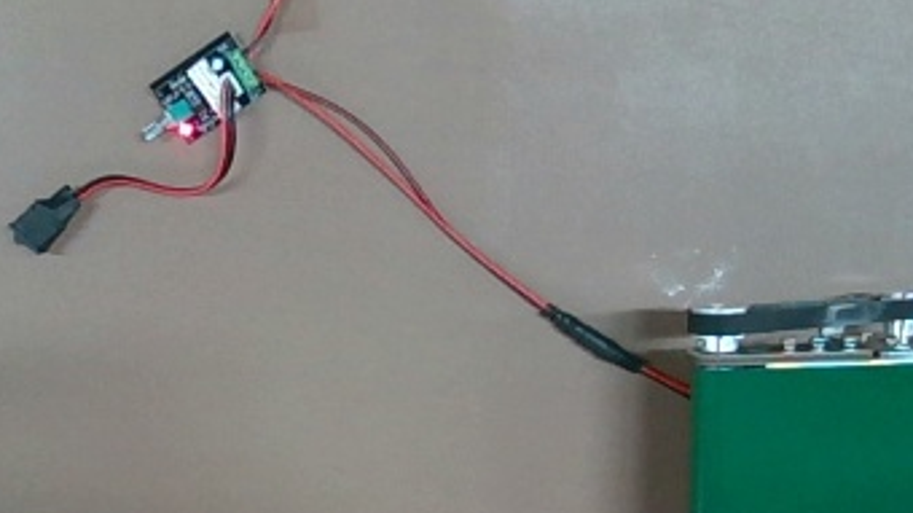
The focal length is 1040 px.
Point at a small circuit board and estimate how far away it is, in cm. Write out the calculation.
Pixel: (213, 79)
Endpoints: (146, 129), (249, 61)
Size in the image = √((249 - 146)² + (129 - 61)²) = 123 px
Physical size ≈ 6.3 cm
Distance = focal length × physical size / size in the image = 1040 × 6.3 / 123 = 53.3 cm
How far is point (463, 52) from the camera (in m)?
0.524
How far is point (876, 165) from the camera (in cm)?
53.0
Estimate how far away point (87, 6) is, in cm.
52.4
